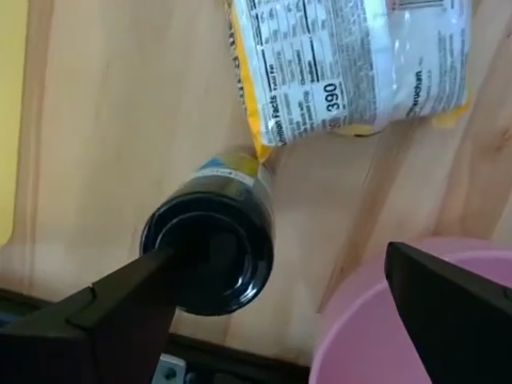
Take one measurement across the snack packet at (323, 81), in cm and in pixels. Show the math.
Physical size ≈ 10.3 cm
Opposite edges: (238, 81), (465, 81)
Apparent size = 465 − 238 = 227 px
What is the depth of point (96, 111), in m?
0.203
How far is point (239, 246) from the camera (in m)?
0.104
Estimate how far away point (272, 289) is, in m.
0.228
